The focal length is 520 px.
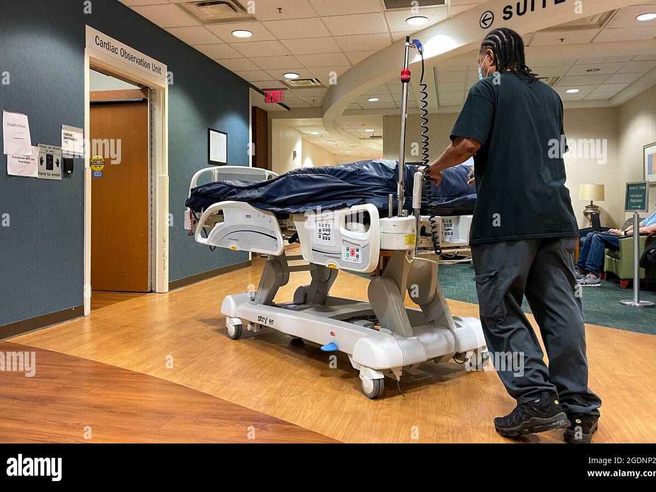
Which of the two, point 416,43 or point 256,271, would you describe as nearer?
point 416,43

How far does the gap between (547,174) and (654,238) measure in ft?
15.2

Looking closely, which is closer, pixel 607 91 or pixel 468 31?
pixel 468 31

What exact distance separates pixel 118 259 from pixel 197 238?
101 inches

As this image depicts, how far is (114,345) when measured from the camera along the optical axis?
10.9 ft

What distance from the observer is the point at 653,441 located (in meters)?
1.87

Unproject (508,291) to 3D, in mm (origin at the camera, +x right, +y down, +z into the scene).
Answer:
(669, 169, 1920)

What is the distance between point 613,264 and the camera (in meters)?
6.09

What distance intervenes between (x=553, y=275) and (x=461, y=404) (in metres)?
0.72

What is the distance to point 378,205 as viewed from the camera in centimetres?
242

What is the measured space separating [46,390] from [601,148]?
9.86 meters

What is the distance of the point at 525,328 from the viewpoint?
75.7 inches

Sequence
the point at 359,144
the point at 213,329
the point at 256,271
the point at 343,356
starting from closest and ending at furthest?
the point at 343,356 < the point at 213,329 < the point at 256,271 < the point at 359,144

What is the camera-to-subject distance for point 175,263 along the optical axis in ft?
19.3

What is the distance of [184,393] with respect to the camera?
2.41 metres

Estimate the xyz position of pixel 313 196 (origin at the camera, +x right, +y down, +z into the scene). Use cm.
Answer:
(-7, -25, 263)

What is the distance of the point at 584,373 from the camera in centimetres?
189

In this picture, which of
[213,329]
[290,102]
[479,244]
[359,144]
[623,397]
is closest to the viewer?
[479,244]

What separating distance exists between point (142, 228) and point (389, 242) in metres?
4.01

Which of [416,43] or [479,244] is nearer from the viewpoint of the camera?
[479,244]

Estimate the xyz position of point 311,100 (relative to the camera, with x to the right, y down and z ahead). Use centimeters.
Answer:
(-31, -266, 954)

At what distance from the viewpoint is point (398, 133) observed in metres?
10.7

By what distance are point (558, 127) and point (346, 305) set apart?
1851 millimetres
